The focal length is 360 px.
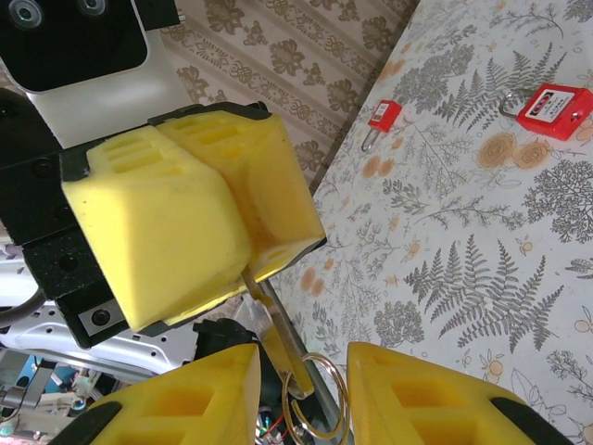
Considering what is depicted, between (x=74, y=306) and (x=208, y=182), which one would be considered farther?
(x=74, y=306)

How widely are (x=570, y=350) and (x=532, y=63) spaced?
288mm

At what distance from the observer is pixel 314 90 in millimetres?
730

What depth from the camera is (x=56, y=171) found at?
0.113m

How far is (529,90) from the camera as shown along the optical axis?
0.358m

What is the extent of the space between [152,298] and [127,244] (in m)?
0.011

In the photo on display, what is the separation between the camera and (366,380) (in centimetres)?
7.1

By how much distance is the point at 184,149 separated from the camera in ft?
0.264

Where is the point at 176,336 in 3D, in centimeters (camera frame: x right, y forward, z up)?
(-14.3, 41.9, -13.3)

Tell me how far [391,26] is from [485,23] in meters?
0.317

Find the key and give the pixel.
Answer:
(275, 321)

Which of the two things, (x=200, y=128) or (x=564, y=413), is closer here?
(x=200, y=128)

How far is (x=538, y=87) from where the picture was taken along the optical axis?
1.144 feet

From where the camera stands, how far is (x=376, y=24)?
0.730 m

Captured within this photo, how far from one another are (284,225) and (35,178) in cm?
9.0

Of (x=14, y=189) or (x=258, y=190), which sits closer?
(x=258, y=190)

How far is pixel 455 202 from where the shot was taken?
380mm

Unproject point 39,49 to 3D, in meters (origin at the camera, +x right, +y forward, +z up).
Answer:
(-0.078, 0.107, 0.052)
